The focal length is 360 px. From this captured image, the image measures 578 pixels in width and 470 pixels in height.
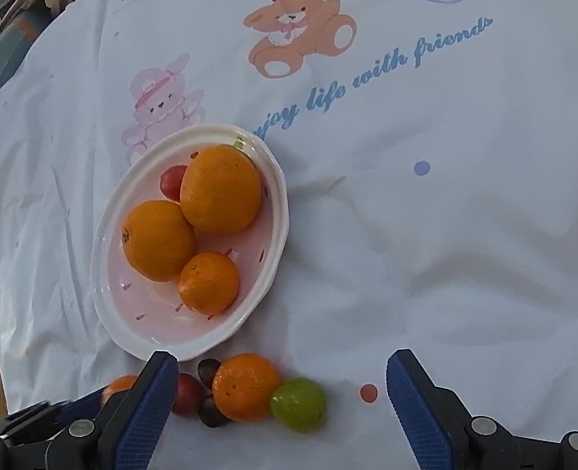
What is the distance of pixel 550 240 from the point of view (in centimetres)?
15.6

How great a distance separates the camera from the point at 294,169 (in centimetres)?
25.4

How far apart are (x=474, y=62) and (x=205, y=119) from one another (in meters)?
0.235

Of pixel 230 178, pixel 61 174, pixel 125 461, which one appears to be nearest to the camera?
pixel 125 461

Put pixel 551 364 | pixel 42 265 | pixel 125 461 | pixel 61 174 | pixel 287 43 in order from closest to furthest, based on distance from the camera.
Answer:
pixel 125 461
pixel 551 364
pixel 287 43
pixel 42 265
pixel 61 174

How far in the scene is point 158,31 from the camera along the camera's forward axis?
1.352ft

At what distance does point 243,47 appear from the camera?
322mm

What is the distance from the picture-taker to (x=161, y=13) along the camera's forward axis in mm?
427

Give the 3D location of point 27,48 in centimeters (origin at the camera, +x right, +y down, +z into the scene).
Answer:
(-60.0, -45.1, 58.1)

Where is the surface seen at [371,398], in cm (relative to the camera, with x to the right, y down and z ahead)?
(4.5, 8.7, 17.3)

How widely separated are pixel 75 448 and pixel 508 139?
244 mm

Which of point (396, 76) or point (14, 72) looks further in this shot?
point (14, 72)

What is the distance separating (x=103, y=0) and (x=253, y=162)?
1.917 feet

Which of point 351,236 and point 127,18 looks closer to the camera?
point 351,236

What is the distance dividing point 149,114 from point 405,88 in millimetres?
273

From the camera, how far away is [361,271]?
208 millimetres

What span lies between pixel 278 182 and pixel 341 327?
10.4cm

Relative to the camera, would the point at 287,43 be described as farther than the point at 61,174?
No

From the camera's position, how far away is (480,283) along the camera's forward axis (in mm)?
172

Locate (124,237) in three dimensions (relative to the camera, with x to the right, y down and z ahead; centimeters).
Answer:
(-12.4, 0.0, 24.9)

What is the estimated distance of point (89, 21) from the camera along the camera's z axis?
19.99 inches

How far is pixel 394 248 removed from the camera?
201mm

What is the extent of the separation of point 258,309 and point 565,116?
24.0 centimetres
